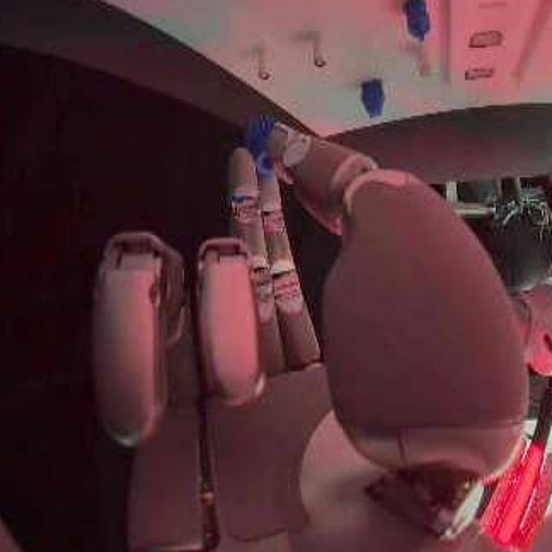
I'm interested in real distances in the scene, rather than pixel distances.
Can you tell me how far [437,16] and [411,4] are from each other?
2.1 centimetres

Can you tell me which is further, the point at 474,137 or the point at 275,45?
the point at 474,137

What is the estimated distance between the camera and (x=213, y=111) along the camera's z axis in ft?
0.785

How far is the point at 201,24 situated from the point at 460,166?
0.476 meters

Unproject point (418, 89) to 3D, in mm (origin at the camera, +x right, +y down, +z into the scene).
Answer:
(126, -136, 151)

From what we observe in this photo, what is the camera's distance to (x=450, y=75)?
0.116 meters

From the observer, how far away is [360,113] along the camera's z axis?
0.212 m

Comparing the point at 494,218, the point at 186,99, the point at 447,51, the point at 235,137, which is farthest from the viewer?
the point at 494,218

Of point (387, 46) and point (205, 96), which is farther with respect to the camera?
point (205, 96)

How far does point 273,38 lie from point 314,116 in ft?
0.385

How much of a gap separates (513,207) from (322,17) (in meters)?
1.419

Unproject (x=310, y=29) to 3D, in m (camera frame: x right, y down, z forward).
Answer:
(0.017, -0.127, 0.112)

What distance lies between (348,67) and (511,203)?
1.390 m

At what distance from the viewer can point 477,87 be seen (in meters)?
0.116

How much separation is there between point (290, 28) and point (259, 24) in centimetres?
2.0

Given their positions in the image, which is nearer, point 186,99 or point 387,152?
point 186,99

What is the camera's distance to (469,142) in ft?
0.754

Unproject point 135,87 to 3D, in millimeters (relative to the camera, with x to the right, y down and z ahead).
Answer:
(-144, -136, 172)

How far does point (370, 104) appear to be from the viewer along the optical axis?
0.158m

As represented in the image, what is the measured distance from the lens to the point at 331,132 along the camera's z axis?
263mm

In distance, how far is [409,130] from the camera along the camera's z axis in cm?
23.5

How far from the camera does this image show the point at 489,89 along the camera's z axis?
112mm

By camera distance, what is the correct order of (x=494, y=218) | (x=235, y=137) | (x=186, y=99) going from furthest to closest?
(x=494, y=218)
(x=235, y=137)
(x=186, y=99)
